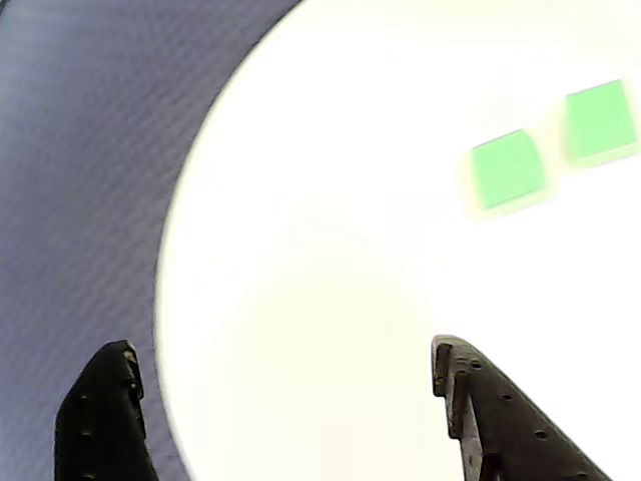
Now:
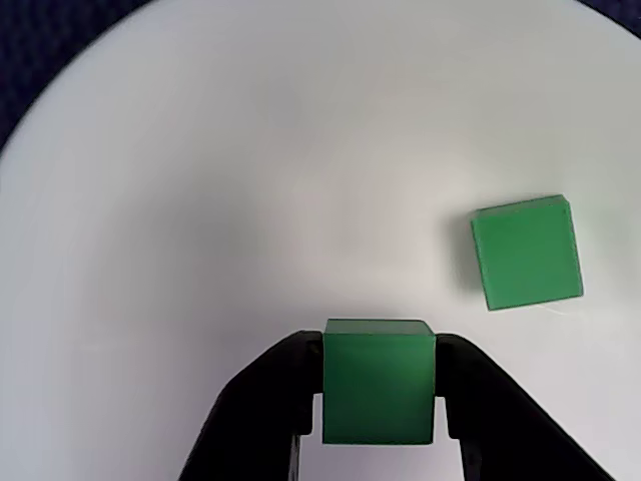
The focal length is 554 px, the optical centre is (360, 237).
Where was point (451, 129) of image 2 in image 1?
[544, 61]
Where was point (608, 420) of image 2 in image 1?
out of view
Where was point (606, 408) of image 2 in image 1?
out of view
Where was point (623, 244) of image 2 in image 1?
out of view
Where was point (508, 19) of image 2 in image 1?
out of view
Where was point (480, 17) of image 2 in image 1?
out of view
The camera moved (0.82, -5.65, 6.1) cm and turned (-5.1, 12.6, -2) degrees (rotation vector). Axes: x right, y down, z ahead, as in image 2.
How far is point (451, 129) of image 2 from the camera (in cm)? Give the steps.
Same point in image 1: (544, 61)
Lens distortion: too large to triangulate
Depth ≈ 13.6 cm
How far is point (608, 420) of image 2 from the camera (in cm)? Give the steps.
Same point in image 1: out of view, so can't triangulate
Depth ≈ 12.9 cm
